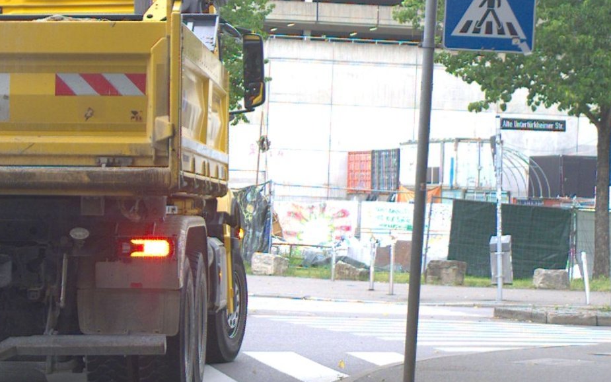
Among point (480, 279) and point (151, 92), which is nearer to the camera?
point (151, 92)

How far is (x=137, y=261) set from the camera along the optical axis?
1453cm

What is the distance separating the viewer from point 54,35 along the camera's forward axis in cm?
1882

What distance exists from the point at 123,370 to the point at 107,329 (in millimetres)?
322

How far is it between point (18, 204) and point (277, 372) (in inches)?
207

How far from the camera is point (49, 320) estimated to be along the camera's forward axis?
49.1 ft

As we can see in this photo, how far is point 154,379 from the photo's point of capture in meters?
15.0

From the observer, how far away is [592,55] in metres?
45.1

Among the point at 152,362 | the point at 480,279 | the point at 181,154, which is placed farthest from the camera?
the point at 480,279

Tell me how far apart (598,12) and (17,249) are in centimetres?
3237

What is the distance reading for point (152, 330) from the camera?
14478 mm

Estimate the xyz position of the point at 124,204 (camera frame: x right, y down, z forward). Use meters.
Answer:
(-1.16, 0.09, 14.43)

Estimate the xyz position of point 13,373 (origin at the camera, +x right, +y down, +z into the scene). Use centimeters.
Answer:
(-238, 148, 1835)

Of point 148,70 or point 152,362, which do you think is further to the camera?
point 152,362

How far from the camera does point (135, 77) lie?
1388 cm

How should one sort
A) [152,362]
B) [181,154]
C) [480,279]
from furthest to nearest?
[480,279], [152,362], [181,154]

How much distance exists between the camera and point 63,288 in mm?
14297

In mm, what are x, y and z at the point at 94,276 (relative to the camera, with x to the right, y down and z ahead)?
(-1367, 551, 14622)

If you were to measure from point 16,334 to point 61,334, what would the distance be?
12.1 inches

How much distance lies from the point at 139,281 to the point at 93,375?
95 centimetres

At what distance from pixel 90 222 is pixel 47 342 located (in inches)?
39.9

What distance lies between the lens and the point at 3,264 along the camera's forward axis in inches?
554
